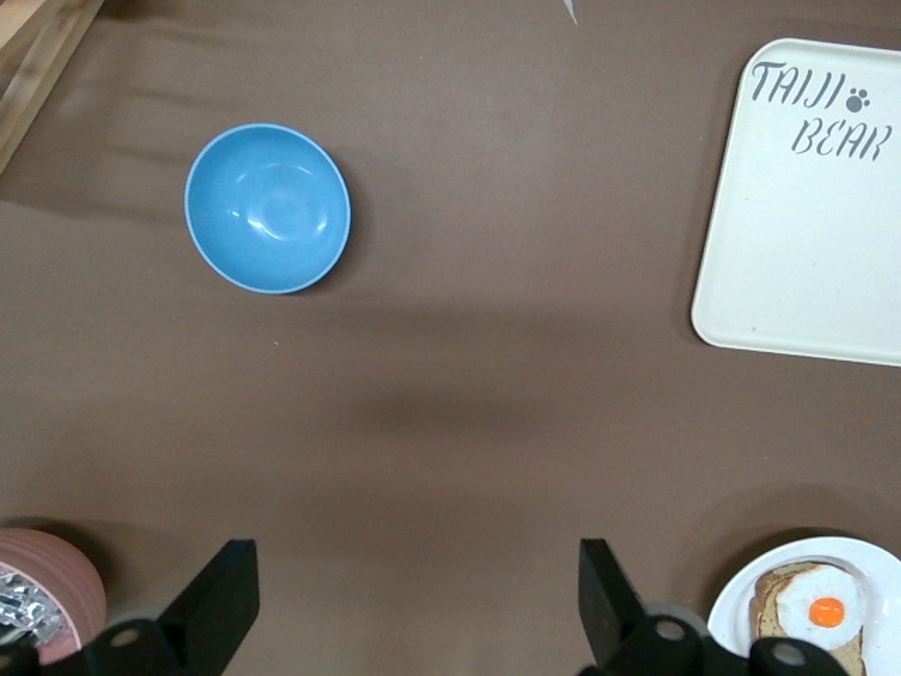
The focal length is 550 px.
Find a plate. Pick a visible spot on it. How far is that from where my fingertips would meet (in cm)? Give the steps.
Where the fingertips would meet: at (420, 550), depth ≈ 16.4 cm
Plate: at (798, 278), depth ≈ 50.2 cm
Ahead = object depth − fingertip depth = 50.2 − 16.4 = 33.8 cm
Right of the fingertips ≈ 33.0 cm
Down from the fingertips ≈ -12.4 cm
Straight-line distance = √(ahead² + right² + down²) = √(33.8² + 33.0² + (-12.4)²) = 48.8 cm
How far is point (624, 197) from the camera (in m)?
0.486
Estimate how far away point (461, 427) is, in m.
0.539
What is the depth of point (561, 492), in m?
0.555
